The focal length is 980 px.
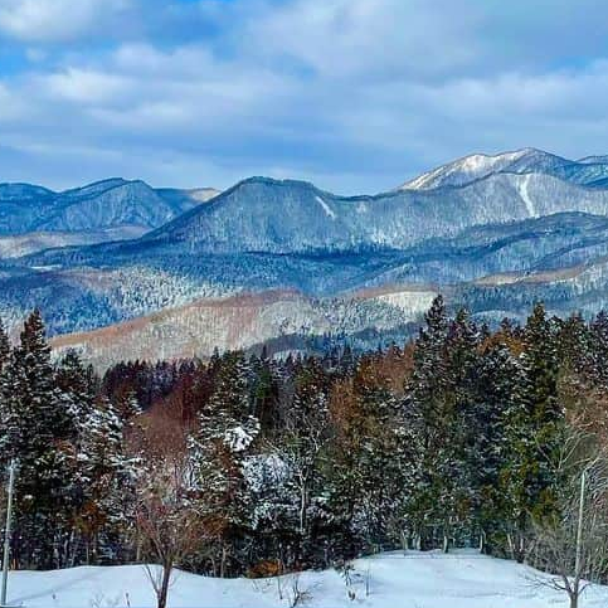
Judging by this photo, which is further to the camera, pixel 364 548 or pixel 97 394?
pixel 97 394

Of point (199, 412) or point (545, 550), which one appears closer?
point (545, 550)

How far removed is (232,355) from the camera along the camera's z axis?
63.9 m

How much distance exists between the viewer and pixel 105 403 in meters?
53.9

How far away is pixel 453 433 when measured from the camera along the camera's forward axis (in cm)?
4891

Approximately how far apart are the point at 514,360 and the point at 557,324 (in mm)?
17490

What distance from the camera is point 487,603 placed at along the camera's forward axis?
39.1 meters

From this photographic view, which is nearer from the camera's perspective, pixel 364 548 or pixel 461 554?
pixel 461 554

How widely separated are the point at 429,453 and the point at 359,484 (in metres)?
3.88

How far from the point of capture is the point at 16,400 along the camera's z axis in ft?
156

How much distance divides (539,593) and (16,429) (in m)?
24.9

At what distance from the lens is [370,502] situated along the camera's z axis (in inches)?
2018

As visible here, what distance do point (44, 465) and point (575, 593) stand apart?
86.4 ft

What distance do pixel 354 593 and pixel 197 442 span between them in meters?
10.9

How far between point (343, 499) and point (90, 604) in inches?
553

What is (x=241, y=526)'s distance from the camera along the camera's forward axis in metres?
45.6

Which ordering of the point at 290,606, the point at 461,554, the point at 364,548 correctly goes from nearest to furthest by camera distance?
the point at 290,606 < the point at 461,554 < the point at 364,548

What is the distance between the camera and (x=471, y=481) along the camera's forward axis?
47.9 meters

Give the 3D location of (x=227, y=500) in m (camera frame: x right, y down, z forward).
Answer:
(-3.34, 8.73, 43.93)

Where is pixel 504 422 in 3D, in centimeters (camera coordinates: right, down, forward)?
(964, 571, 4639)

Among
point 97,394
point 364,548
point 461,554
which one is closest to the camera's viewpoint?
point 461,554

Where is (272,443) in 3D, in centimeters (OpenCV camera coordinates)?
(-156, 725, 5099)

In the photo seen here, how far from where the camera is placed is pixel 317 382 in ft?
209
